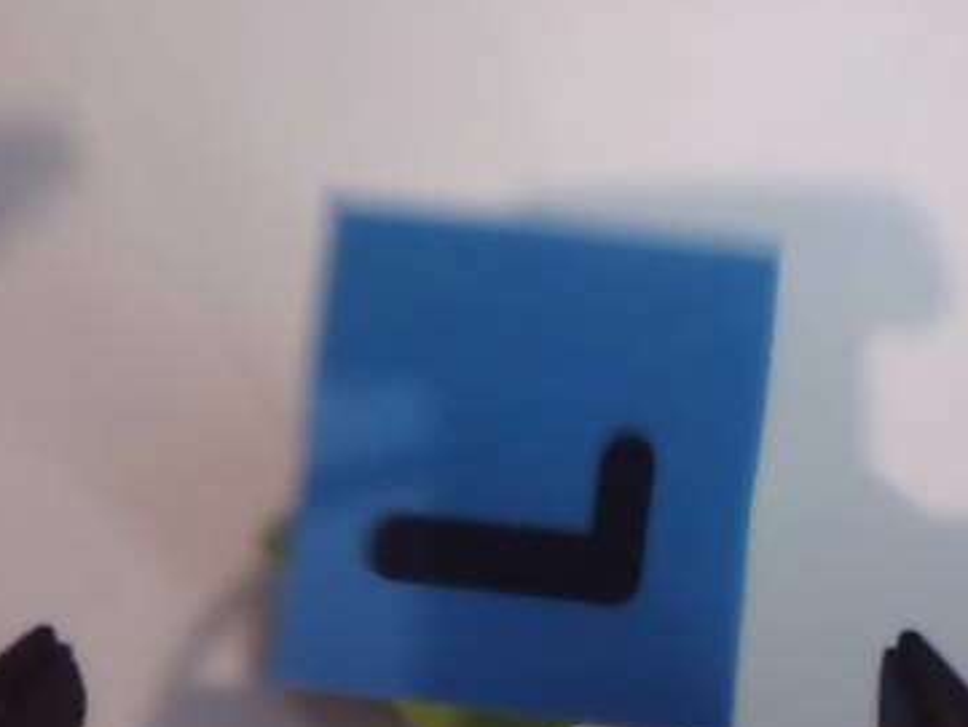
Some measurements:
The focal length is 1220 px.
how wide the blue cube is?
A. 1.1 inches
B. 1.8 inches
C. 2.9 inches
B
